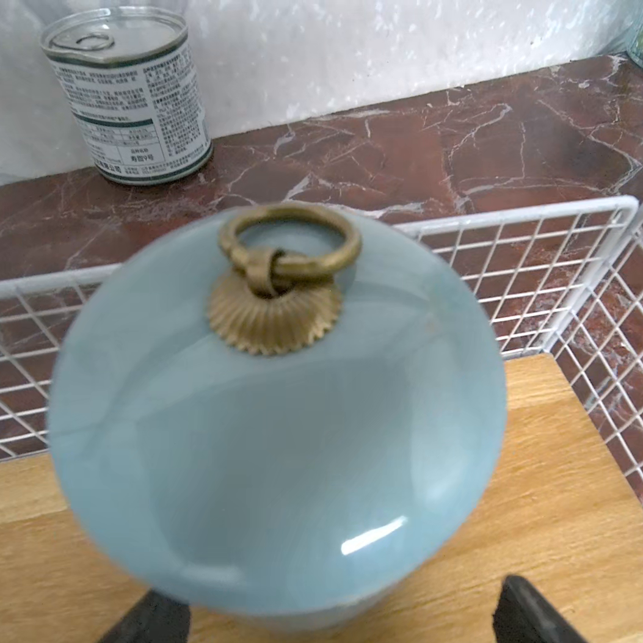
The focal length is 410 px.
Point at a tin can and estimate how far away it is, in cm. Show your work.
Pixel: (118, 52)
Edges: (72, 108), (196, 82)
Size in the image = sqrt((196 - 72)^2 + (108 - 82)^2) = 127 px
True size: about 6.7 cm
Distance = focal length * true size / size in the image = 410 * 6.7 / 127 = 21.6 cm
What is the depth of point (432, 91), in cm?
33.0
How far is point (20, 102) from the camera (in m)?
0.250
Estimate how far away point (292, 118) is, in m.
0.327
